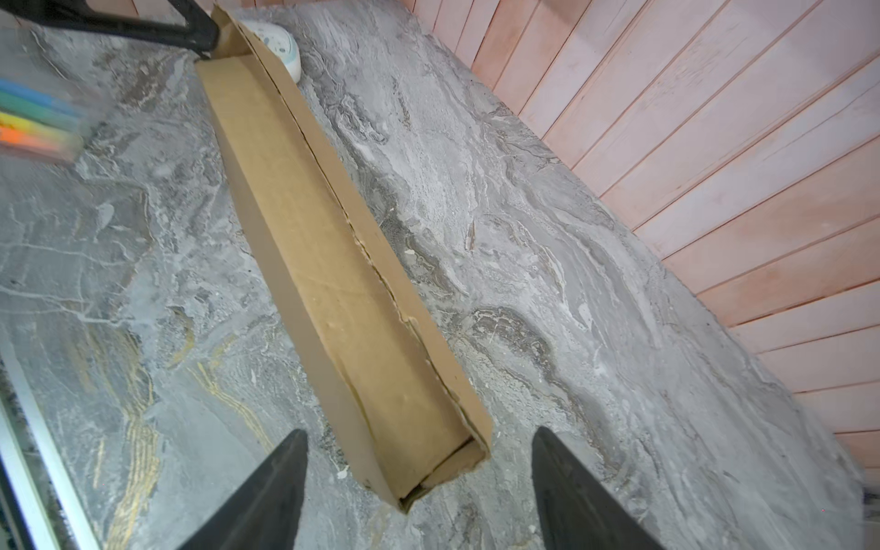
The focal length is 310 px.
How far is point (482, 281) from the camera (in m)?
0.395
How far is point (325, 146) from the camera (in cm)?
19.6
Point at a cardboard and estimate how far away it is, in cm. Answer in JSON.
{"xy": [408, 417], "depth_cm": 14.4}
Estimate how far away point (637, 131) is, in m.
0.477
